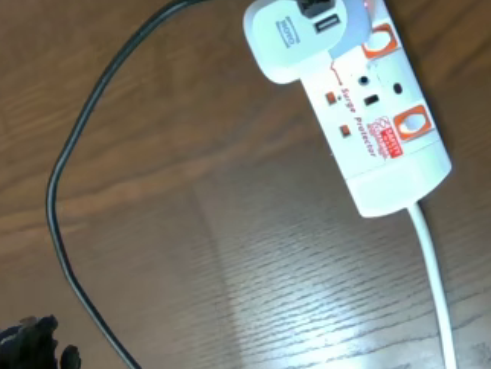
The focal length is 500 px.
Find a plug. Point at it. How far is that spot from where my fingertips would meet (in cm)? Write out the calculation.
Where the fingertips would meet: at (282, 344), depth: about 9.5 cm
Plug: at (304, 32), depth: about 27.4 cm
Ahead = object depth - fingertip depth = 27.4 - 9.5 = 17.9 cm
Right of the fingertips: about 1.2 cm
Down from the fingertips: about -10.7 cm
Distance = sqrt(ahead^2 + right^2 + down^2) = sqrt(17.9^2 + 1.2^2 + (-10.7)^2) = 20.9 cm
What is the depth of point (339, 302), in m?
0.361
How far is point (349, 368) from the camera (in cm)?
36.8
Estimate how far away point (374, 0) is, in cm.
30.0
